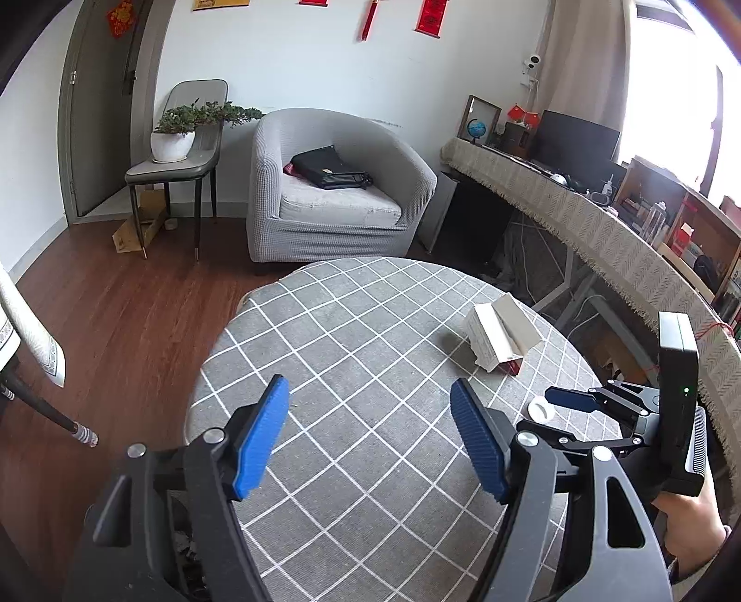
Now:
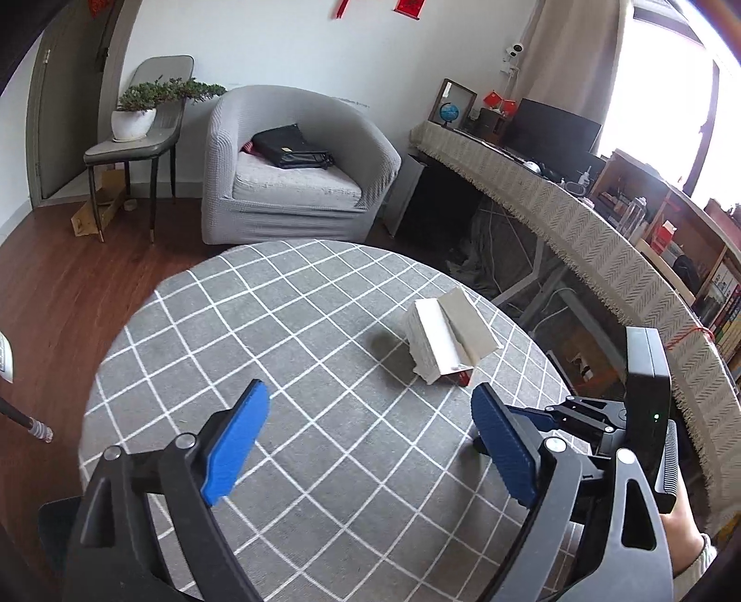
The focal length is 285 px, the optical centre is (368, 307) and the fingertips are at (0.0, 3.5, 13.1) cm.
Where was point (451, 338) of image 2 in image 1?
[504, 334]
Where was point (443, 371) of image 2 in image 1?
[501, 359]
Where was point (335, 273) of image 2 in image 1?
[403, 285]
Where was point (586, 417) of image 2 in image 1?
[624, 400]
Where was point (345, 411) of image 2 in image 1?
[427, 394]
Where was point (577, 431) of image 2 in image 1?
[616, 414]
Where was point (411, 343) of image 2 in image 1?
[472, 341]
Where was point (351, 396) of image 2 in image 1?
[430, 382]
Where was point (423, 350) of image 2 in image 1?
[483, 345]
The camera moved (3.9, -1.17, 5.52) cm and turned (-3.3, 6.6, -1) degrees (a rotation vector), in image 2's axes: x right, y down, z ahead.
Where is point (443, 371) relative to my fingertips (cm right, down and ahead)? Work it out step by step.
Same point in image 1: (501, 359)
Lens distortion: too large to triangulate
Estimated depth ≈ 21.1 cm
Right of the camera ≈ 5.8 cm
Down from the camera ≈ 4.9 cm
Offset = (right, down, depth) − fingertips = (5.8, 4.9, 21.1) − (0.0, 3.5, 13.1) = (5.8, 1.4, 8.0) cm
Between the fingers? no
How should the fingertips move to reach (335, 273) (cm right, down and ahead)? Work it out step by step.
Same point in image 1: (403, 285)
Lens distortion: small
Corrected for the turn = (403, 285) rotated by (3.3, -6.6, 1) degrees = (371, 269)
Shift in x = 371 − 335 = 36 px
Pixels from centre = 371 − 368 = 3 px
Depth = (focal length × move right − pixels from centre × move ahead) / shift = (285 × 3.9 − 3 × 5.52) / 36 = (1111.5 − 16.56) / 36 = 1094.94 / 36 = 30.4 cm
Right of the camera = (x − centre x) × depth / focal length = (335 − 368) × 30.4 / 285 = -3.5 cm
Down from the camera = (y − centre y) × depth / focal length = (273 − 307) × 30.4 / 285 = -3.6 cm
Offset = (right, down, depth) − fingertips = (-3.5, -3.6, 30.4) − (0.0, 3.5, 13.1) = (-3.5, -7.1, 17.3) cm
Between the fingers? no
